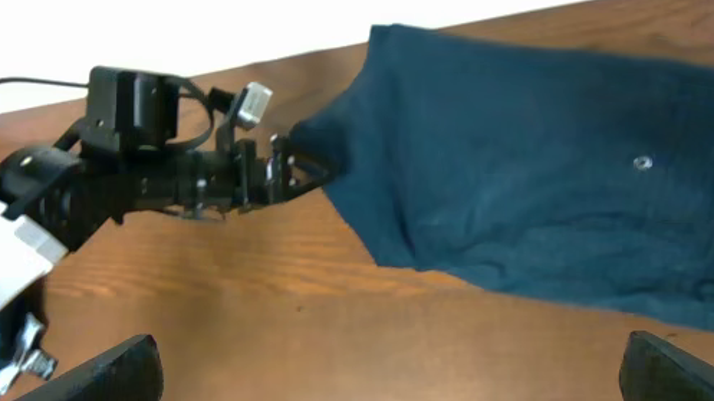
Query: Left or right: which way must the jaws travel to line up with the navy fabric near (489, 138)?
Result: right
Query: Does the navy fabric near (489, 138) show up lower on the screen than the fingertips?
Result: no
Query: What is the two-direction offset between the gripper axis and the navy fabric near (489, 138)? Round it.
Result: 11 centimeters right; 8 centimeters down
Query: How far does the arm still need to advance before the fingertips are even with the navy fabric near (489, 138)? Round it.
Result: roughly 43 centimeters
